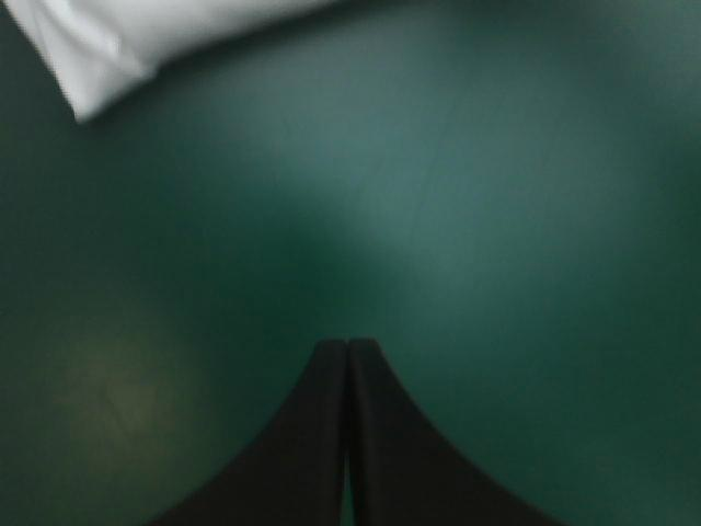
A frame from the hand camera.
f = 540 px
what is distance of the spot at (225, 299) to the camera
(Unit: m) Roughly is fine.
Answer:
0.26m
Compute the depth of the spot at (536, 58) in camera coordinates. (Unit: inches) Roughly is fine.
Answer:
10in
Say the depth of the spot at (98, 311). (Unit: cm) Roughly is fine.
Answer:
26cm
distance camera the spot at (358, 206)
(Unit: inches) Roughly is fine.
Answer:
10in
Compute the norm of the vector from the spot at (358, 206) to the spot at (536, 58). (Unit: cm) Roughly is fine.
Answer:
11cm
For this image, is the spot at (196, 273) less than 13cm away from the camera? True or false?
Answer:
false
